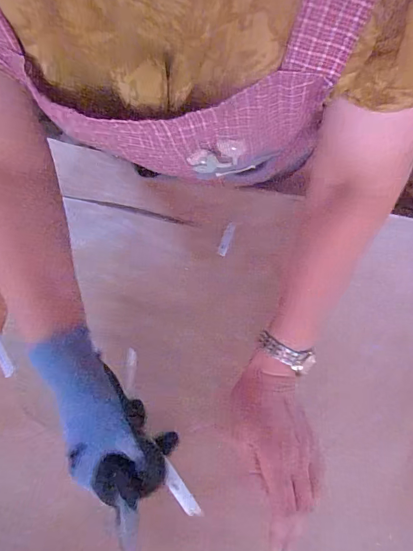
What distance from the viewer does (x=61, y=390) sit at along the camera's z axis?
0.370m

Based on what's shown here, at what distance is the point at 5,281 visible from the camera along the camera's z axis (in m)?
0.359

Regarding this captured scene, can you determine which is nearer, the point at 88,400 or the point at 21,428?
the point at 88,400

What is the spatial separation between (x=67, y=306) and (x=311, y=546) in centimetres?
36.8

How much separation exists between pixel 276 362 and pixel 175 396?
157 mm

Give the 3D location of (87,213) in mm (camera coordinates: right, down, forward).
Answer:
(-164, -87, 523)

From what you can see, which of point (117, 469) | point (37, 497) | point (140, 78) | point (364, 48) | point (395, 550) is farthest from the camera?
point (37, 497)

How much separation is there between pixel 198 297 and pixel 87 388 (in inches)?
7.63

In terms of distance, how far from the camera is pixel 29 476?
46.5 centimetres

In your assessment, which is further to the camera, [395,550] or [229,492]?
[229,492]

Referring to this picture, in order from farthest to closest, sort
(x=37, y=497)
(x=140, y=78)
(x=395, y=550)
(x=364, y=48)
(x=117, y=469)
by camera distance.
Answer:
(x=37, y=497) → (x=395, y=550) → (x=117, y=469) → (x=140, y=78) → (x=364, y=48)

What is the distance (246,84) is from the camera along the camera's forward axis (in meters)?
0.218

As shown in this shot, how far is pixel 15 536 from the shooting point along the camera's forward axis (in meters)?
0.444

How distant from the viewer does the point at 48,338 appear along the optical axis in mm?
376

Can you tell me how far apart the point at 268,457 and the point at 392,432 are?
0.664 feet

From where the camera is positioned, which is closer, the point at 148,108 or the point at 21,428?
the point at 148,108

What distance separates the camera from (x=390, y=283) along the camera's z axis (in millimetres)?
527

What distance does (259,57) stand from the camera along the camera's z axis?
20.0cm

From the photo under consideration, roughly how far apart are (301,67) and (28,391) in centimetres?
47.1

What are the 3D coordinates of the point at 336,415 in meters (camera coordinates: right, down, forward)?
(0.162, 0.172, 0.480)

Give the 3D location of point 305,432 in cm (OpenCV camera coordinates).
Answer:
(9.6, 15.0, 37.7)

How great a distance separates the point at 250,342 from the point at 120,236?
0.228 meters

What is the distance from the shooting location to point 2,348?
49.7cm
